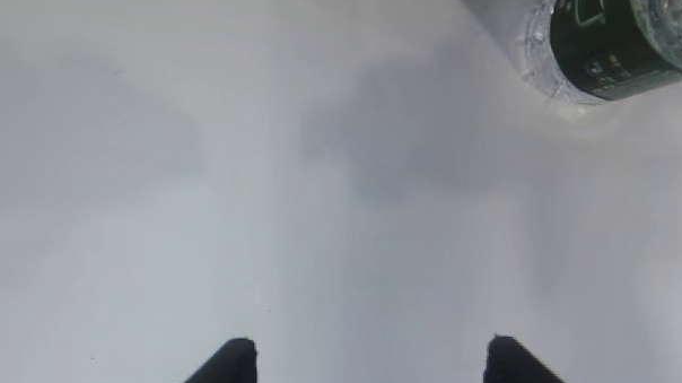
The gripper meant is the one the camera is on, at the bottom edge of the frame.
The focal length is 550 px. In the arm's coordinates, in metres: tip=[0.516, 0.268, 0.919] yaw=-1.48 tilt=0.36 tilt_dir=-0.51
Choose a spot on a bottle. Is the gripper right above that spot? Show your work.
Bottle: at (605, 40)
Going straight down, the gripper lands at: (308, 280)
Offset right in the picture ≈ 0.100 m
Offset up in the picture ≈ 0.095 m
Picture right, in the arm's axes = (cos(yaw), sin(yaw)) = (cos(-1.48), sin(-1.48)) = (0.091, -0.996)
Picture up, in the arm's axes = (-sin(yaw), cos(yaw)) = (0.996, 0.091)
Move = offset right · picture right + offset up · picture up = 0.100 · (0.091, -0.996) + 0.095 · (0.996, 0.091) = (0.104, -0.091) m
Goal = tip + move = (0.516, 0.268) + (0.104, -0.091) = (0.620, 0.177) m
Length of the move = √(0.104² + (-0.091)²) = 0.138 m
Lined up (within 0.02 m)? 0.138 ≥ 0.02, so no
